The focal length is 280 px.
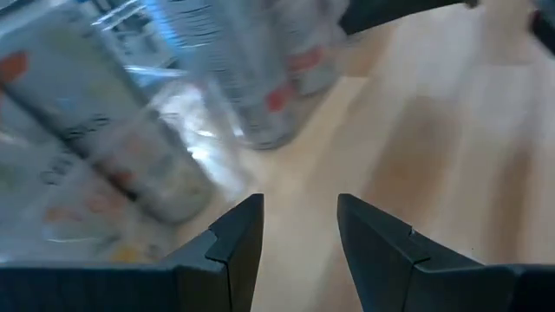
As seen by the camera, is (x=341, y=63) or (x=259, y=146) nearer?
(x=259, y=146)

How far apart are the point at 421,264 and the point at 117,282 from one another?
5.5 cm

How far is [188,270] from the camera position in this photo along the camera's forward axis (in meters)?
0.038

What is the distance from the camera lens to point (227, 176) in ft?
0.805

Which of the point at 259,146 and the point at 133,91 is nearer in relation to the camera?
the point at 133,91

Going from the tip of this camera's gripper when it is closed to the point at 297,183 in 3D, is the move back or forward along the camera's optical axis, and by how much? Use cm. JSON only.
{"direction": "forward", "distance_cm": 10.7}

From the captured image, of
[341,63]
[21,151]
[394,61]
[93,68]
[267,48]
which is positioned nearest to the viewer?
[21,151]

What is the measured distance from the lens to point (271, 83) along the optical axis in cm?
22.1

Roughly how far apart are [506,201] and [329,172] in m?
0.109

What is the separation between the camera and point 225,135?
285 mm

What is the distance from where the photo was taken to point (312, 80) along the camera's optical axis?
0.899 ft

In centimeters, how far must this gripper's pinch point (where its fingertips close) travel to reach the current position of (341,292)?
7.7

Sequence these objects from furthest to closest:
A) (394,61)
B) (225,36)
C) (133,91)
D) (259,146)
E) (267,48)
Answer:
(394,61)
(259,146)
(267,48)
(225,36)
(133,91)

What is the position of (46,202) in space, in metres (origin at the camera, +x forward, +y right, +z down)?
(0.124, -0.104, 0.020)

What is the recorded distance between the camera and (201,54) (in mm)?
189

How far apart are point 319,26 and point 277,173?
0.453ft

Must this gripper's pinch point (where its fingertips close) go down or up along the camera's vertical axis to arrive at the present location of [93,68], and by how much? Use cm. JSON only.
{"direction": "up", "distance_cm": 6.4}

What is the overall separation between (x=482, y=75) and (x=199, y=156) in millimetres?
261

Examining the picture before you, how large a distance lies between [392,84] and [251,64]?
5.45 inches

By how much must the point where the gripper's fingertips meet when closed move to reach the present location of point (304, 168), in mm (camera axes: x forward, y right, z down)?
(115, 10, -11)

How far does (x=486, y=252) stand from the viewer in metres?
0.147

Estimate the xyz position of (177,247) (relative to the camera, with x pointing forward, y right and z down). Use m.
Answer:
(0.210, -0.077, 0.067)

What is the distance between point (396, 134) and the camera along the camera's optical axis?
219mm

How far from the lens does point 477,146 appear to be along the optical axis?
0.624 ft

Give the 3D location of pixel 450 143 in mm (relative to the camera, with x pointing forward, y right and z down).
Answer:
(199, 122, -11)

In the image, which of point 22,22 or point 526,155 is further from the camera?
point 526,155

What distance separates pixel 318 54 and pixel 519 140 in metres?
0.170
